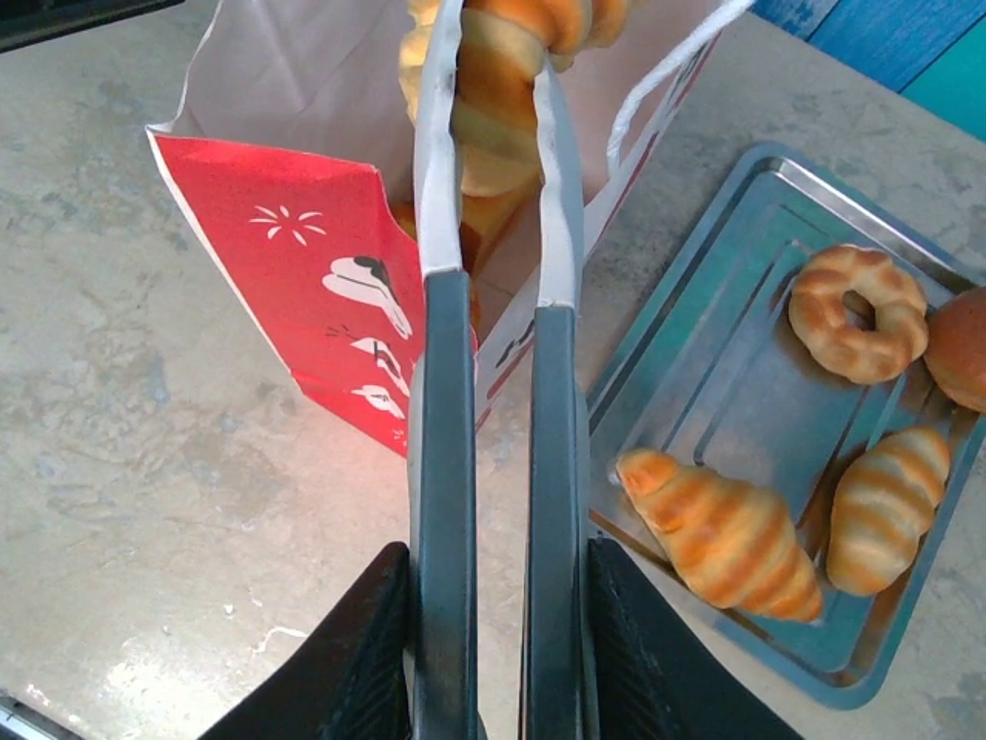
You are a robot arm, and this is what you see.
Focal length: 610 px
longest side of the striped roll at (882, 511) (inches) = 4.9
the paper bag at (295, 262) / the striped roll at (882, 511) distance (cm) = 39.4
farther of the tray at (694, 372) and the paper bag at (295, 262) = tray
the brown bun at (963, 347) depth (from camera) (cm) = 41.7
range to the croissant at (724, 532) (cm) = 35.8
